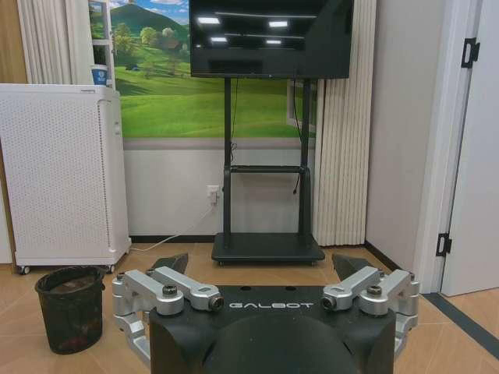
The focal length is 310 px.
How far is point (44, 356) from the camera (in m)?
1.116
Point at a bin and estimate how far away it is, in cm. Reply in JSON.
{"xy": [70, 308], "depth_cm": 108.6}
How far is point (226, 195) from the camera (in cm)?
193.9
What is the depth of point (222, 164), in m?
2.158
